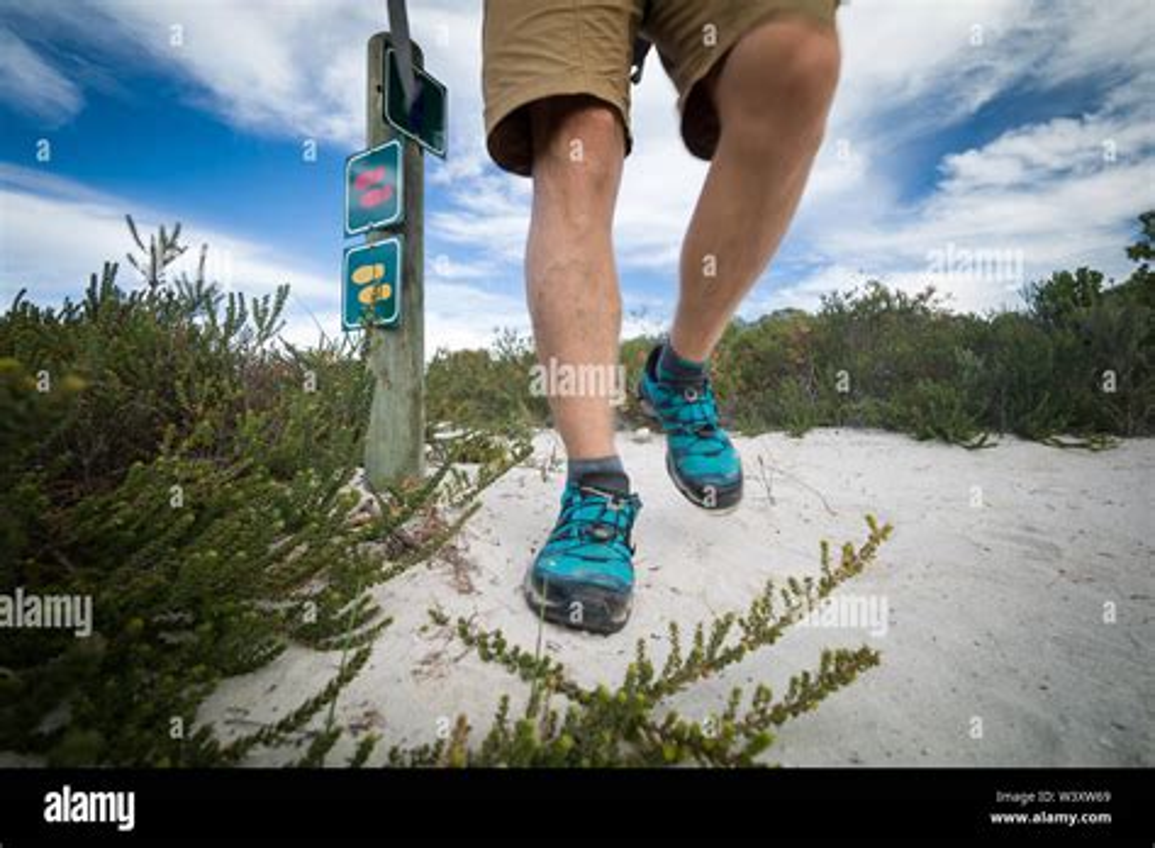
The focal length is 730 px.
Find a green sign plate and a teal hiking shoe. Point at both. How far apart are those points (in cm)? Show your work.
Green sign plate: pixel (374, 283), depth ~ 109.6 cm
Teal hiking shoe: pixel (693, 439), depth ~ 101.6 cm
Difference in the image plane ~ 52.0 cm
Depth difference = 109.6 - 101.6 = 8.0 cm
Distance = sqrt(difference in the image plane**2 + depth difference**2) = sqrt(52.0**2 + 8.0**2) = 52.6 cm
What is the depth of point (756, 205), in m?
0.878
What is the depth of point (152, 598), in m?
0.658
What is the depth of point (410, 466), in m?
1.109
